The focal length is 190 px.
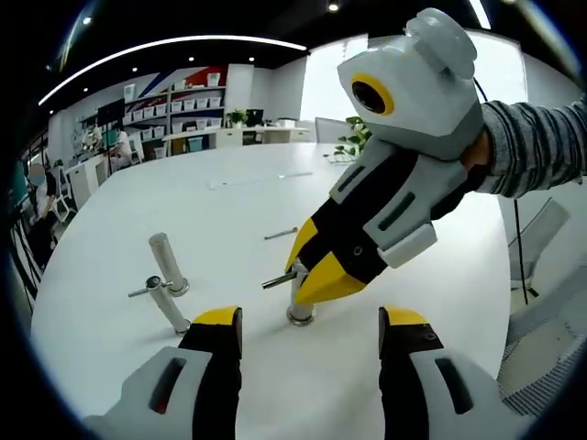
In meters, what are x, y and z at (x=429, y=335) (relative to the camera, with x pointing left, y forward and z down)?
(-0.058, 0.066, 0.053)

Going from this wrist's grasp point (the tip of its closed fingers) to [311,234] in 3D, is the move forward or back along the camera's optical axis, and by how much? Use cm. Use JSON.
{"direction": "forward", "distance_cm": 2.3}

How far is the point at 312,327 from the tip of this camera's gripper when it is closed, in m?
0.048

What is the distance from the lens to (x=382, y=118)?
9.1cm

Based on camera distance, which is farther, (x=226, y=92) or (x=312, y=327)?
(x=226, y=92)

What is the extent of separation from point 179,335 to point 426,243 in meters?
0.196

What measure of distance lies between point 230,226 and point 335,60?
4.133m

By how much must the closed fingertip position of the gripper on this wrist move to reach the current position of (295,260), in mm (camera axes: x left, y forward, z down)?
(11, 25, -31)

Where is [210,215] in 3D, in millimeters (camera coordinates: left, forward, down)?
(160, 298, -13)

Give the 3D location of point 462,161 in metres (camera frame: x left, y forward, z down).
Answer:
(-0.083, 0.074, -0.033)

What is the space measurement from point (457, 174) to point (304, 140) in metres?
3.499

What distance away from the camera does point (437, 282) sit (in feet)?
0.663

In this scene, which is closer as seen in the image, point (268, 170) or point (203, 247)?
point (203, 247)

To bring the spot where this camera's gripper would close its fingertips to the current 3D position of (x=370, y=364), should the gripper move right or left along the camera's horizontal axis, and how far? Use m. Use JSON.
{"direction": "right", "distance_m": 0.048}

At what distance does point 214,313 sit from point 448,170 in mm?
144

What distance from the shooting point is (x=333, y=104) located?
3.161 m

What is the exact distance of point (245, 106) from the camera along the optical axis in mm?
4427

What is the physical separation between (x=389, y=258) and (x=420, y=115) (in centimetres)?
7.3

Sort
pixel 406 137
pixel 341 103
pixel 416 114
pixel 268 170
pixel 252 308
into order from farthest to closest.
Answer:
1. pixel 341 103
2. pixel 268 170
3. pixel 252 308
4. pixel 406 137
5. pixel 416 114

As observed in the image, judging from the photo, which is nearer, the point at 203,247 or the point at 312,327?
the point at 312,327

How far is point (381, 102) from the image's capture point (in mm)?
78

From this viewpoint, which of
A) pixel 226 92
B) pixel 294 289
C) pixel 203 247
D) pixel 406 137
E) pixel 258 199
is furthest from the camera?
pixel 226 92

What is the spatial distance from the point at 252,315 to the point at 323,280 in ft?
0.288

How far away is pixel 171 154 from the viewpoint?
3.418 m

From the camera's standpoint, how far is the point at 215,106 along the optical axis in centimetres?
385.7

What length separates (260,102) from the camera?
4636 millimetres

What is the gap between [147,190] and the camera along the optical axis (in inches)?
14.92
